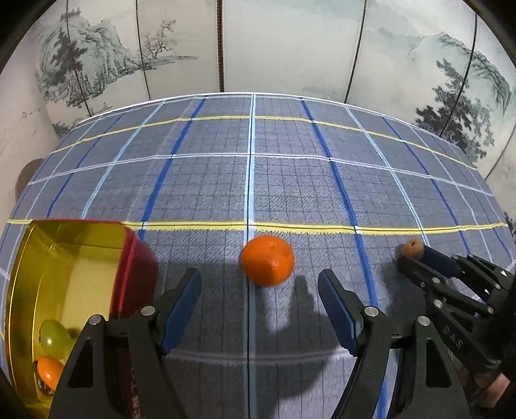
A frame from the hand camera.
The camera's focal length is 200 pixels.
Input: Planning a pinch grasp on the orange seen at (267, 256): how wide is it (metres)?
Output: ~0.036 m
